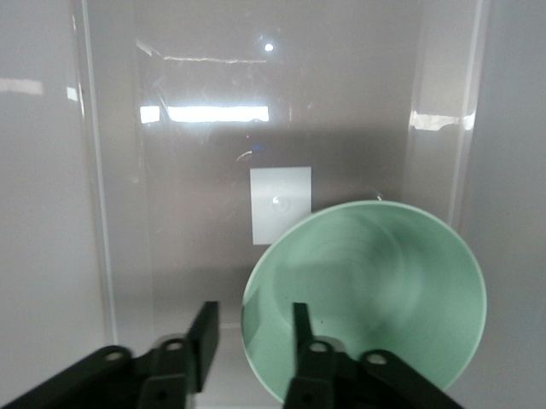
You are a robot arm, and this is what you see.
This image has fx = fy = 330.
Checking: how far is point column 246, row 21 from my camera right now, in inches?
6.9 in
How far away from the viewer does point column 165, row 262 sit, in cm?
20.0 cm
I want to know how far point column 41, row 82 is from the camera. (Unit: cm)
17.4 cm
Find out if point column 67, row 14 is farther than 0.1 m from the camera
yes
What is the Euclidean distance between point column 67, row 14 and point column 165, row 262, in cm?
14.1 cm
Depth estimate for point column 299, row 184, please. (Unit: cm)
19.3 cm
